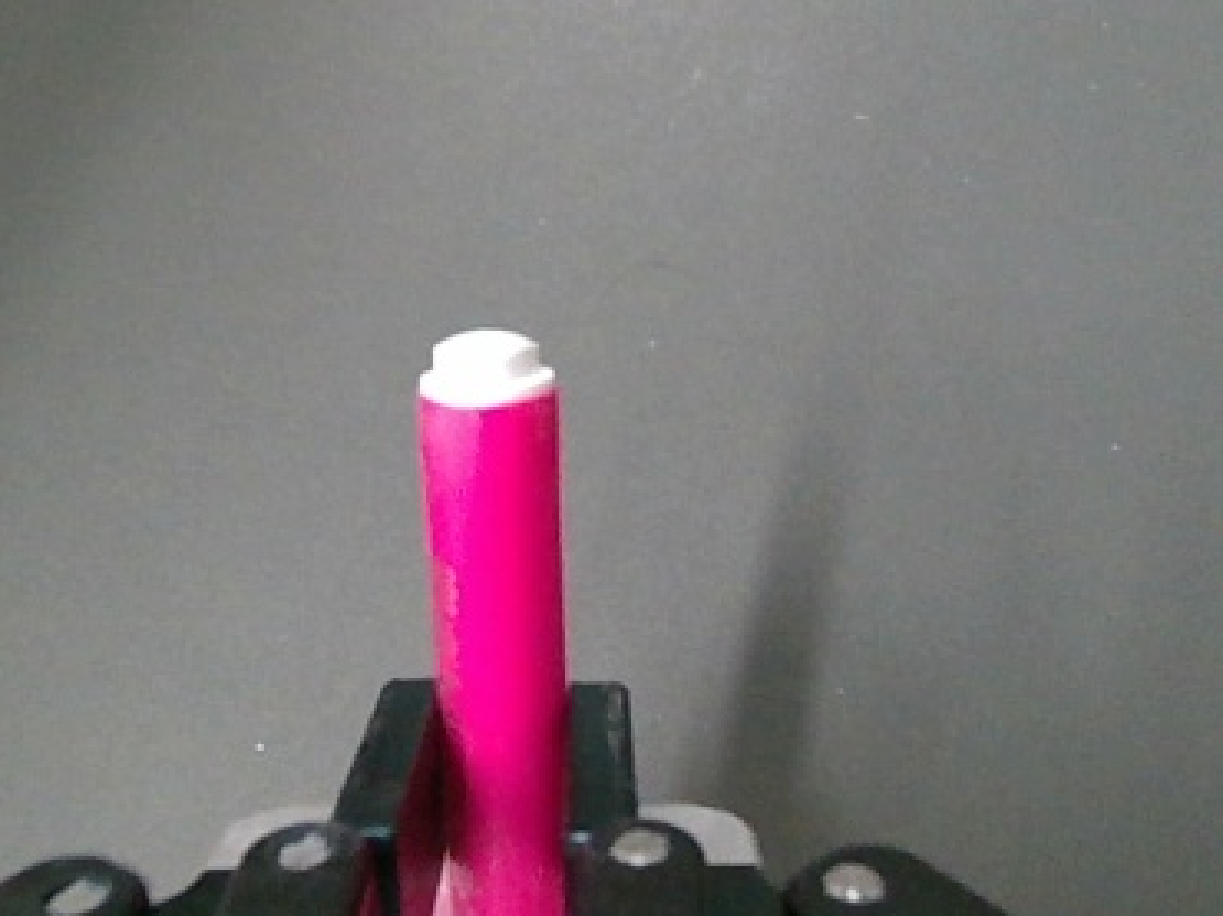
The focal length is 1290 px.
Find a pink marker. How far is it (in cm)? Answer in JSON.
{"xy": [487, 398], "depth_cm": 13.9}
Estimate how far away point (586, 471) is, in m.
0.296
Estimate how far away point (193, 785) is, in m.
0.274
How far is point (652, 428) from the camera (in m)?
0.299
